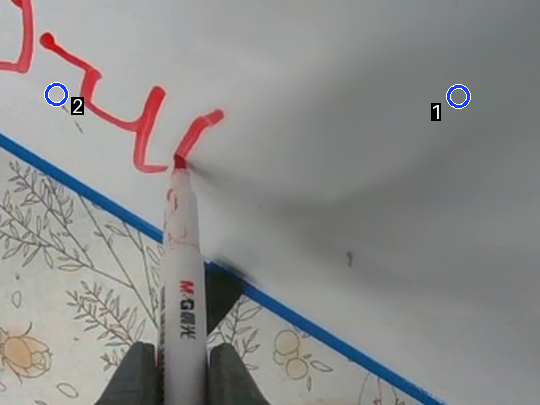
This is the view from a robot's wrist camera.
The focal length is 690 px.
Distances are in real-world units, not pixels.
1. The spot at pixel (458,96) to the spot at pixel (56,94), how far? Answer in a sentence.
They're about 107 mm apart.
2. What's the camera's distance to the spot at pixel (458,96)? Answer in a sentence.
It's about 135 mm away.
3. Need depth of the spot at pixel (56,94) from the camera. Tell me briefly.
Roughly 187 mm from the viewpoint.
